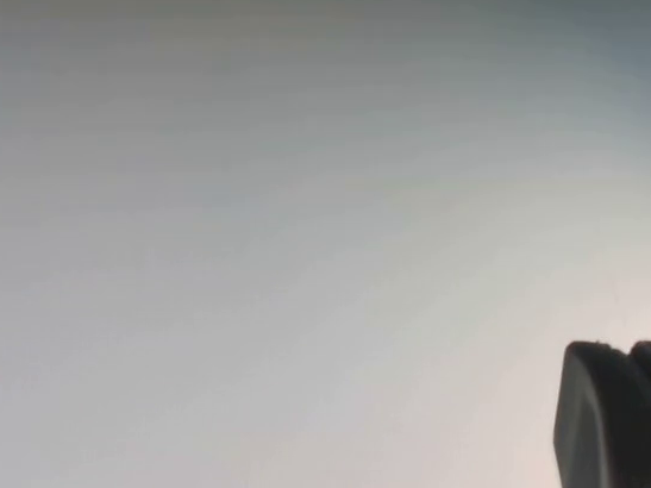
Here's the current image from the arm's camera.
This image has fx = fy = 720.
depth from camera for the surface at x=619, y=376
10.1 centimetres

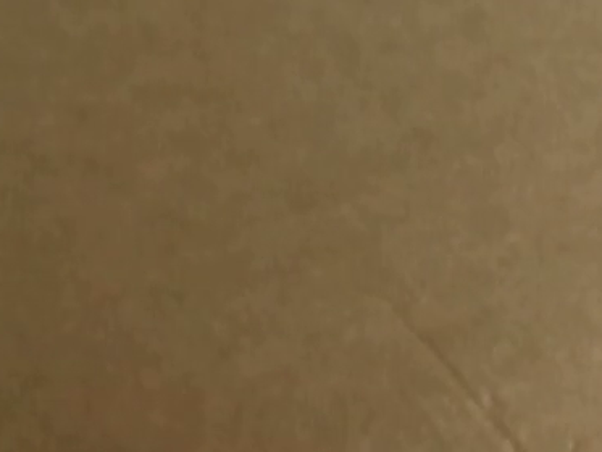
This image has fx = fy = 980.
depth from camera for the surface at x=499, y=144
22.4 centimetres

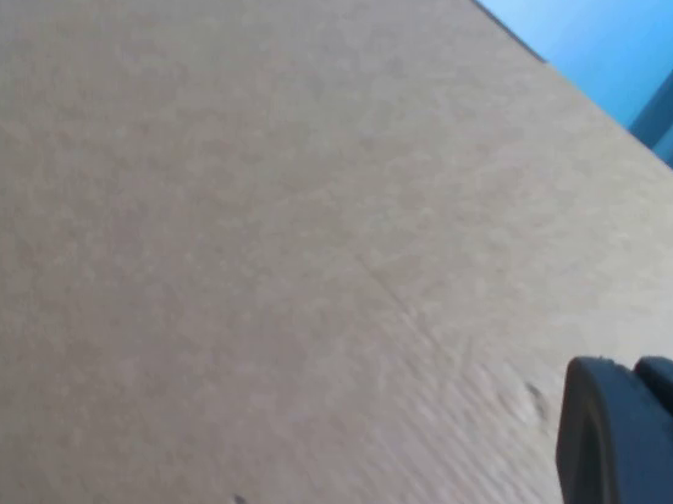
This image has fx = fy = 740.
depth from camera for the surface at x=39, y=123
21.5 centimetres

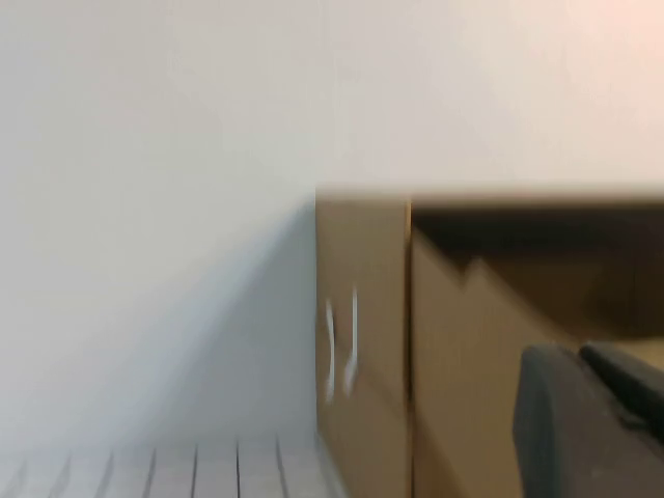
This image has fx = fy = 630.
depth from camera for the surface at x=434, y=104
66.5 centimetres

